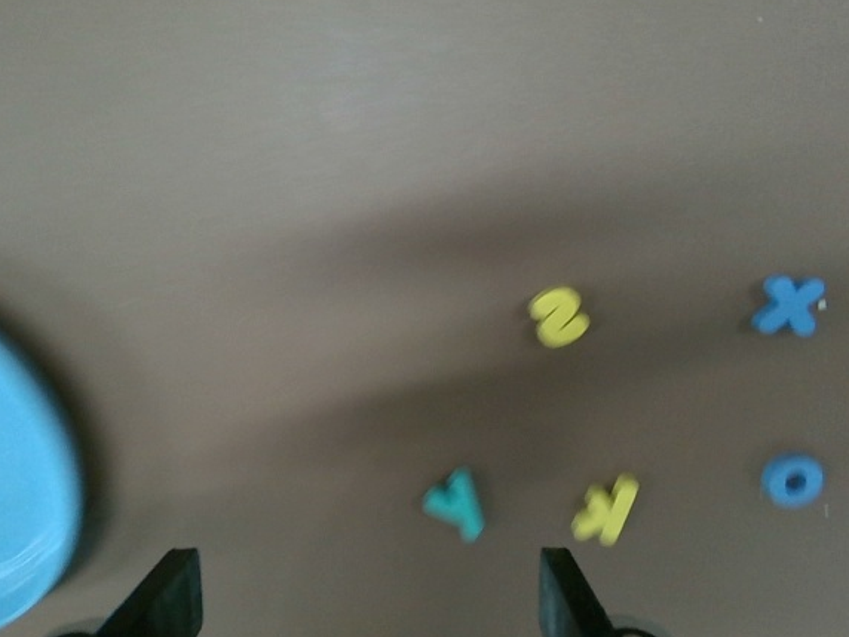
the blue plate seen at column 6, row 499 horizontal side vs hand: Left
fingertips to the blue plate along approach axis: 11.5 cm
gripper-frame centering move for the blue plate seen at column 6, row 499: Left: 18.9 cm / down: 2.5 cm
